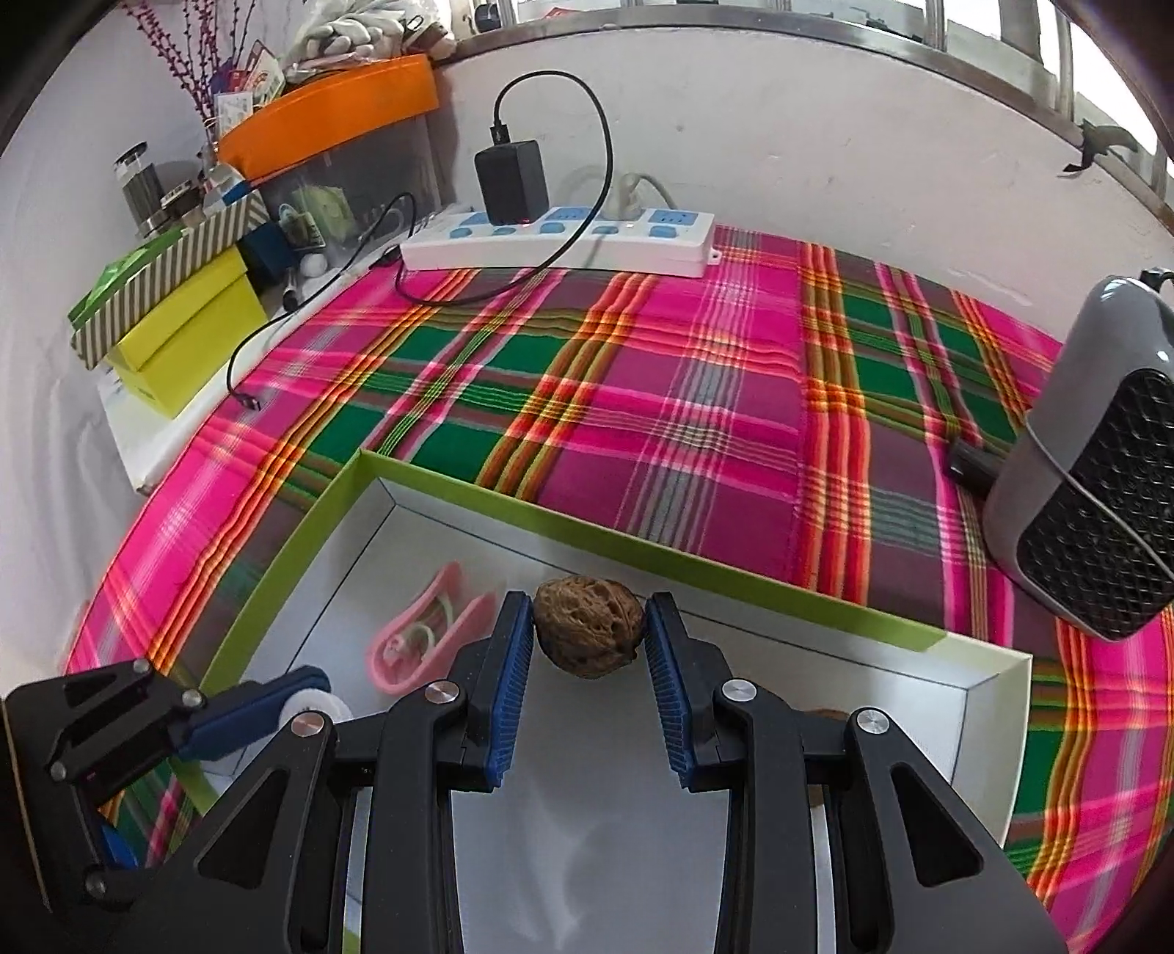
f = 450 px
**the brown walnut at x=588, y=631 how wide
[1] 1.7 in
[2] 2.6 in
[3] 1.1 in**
3

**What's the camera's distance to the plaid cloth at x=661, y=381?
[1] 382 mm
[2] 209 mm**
2

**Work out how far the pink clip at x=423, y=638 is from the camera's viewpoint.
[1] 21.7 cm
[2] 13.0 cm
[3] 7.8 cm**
2

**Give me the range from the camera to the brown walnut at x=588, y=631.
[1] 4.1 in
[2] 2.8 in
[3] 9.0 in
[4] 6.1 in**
1

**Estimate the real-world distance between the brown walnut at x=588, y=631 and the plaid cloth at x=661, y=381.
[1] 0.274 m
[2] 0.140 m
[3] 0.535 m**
2

